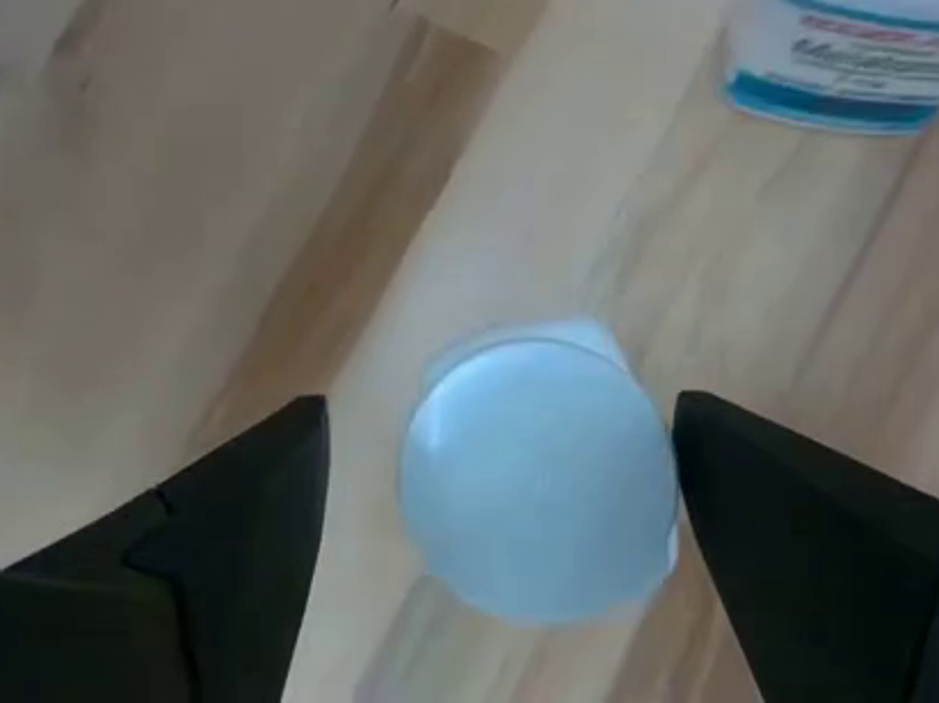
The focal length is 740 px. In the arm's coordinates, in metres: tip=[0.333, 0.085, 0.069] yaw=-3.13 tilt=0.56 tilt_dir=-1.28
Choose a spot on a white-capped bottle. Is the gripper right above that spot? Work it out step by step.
White-capped bottle: pixel (538, 480)
Spot straight below the gripper: (500, 429)
Gap right in the image ≈ 0.006 m
Gap up in the image ≈ -0.007 m
Image right, in the arm's axes = (cos(yaw), sin(yaw)) = (cos(-3.13), sin(-3.13)) = (-1.000, -0.012)
Image up, in the arm's axes = (-sin(yaw), cos(yaw)) = (0.012, -1.000)
Move = gap right × image right + gap up × image up = 0.006 × (-1.000, -0.012) + (-0.007) × (0.012, -1.000) = (-0.006, 0.007) m
Goal = tip + move = (0.333, 0.085) + (-0.006, 0.007) = (0.327, 0.092) m
Distance to move = √((-0.006)² + 0.007²) = 0.009 m
Lined up (within 0.02 m)? 0.009 < 0.02, so yes
